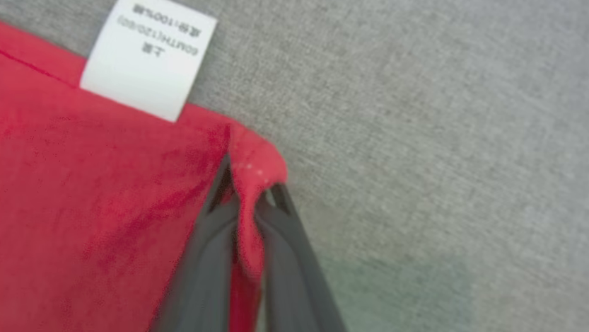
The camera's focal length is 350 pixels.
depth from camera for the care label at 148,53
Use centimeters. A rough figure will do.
8 centimeters from the camera.
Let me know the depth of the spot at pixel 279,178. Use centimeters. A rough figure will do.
Its depth is about 9 centimeters.
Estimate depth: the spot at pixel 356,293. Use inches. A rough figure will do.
I'd say 4 inches.
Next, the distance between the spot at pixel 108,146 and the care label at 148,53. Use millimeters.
Close to 26 millimeters.
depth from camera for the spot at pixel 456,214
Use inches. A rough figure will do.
The camera is 5 inches from the spot at pixel 456,214.
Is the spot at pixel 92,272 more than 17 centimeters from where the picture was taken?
no
